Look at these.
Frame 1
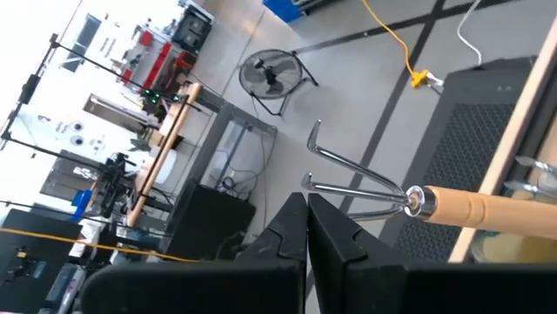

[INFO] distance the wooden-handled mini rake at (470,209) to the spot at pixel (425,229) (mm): 470
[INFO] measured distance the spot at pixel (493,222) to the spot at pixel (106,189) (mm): 2874
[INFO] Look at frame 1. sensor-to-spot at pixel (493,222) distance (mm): 129
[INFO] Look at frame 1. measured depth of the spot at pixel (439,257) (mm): 502
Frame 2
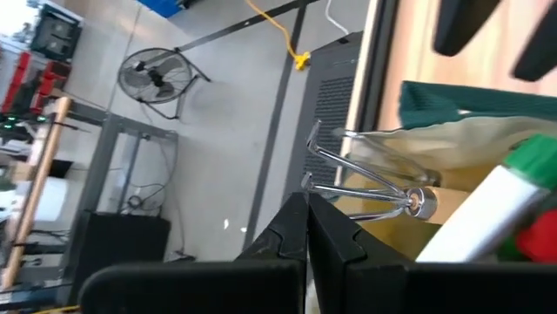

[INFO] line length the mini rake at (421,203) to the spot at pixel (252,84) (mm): 1892
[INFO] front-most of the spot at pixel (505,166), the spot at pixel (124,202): spot at pixel (505,166)
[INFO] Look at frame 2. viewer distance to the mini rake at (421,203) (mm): 126
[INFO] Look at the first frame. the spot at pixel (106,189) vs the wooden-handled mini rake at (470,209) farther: spot at pixel (106,189)
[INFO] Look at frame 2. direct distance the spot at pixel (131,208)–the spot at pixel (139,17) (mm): 3080
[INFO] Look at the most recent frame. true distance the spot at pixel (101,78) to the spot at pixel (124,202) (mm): 3026
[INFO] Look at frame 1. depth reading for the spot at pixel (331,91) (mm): 2252
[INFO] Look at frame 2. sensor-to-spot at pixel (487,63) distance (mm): 254
